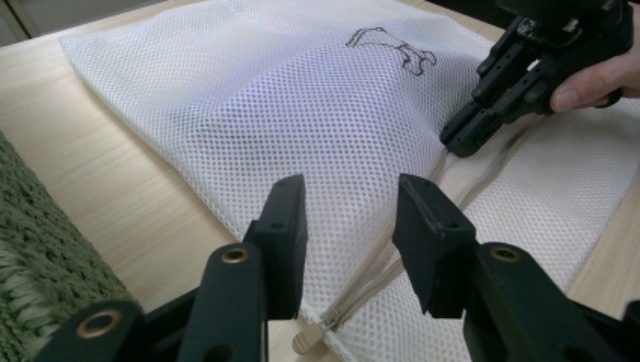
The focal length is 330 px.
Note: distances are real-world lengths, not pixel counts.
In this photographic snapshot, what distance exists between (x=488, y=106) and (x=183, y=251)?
0.253 meters

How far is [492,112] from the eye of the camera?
0.250 meters

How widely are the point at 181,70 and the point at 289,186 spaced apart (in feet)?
0.911

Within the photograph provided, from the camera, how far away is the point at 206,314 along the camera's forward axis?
55mm

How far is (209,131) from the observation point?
0.765 feet

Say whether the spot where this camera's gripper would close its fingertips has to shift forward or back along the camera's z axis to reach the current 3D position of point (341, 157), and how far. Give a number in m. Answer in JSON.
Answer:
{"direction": "forward", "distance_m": 0.101}

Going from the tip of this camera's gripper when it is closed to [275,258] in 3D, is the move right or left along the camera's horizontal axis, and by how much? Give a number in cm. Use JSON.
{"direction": "left", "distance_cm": 2.0}

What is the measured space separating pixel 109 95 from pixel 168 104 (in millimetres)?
58

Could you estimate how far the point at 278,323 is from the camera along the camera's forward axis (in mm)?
182

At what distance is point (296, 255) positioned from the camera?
80 mm

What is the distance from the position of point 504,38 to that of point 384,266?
0.207 metres

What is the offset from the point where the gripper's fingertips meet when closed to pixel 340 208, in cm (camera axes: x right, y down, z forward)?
(0.3, 0.9, 8.7)

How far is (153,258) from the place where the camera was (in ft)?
0.672

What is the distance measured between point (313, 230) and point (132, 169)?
15.1 centimetres

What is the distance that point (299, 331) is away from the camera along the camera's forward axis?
17.9 cm

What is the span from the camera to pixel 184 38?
0.355 metres

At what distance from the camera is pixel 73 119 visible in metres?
0.275

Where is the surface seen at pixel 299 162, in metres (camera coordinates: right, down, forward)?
(-0.014, -0.013, 0.217)

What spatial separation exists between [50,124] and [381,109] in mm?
271

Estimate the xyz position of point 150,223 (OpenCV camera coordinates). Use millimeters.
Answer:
(-114, 29, 218)

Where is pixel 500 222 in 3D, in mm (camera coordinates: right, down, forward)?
(129, 30, 234)

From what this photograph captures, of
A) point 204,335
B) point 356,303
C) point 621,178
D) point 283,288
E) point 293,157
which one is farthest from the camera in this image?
point 621,178

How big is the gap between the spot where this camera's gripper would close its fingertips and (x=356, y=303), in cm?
9.0

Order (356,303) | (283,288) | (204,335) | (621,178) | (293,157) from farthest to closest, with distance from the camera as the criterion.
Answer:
(621,178) → (293,157) → (356,303) → (283,288) → (204,335)

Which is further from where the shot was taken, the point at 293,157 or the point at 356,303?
the point at 293,157

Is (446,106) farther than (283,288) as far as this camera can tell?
Yes

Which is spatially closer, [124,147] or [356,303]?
[356,303]
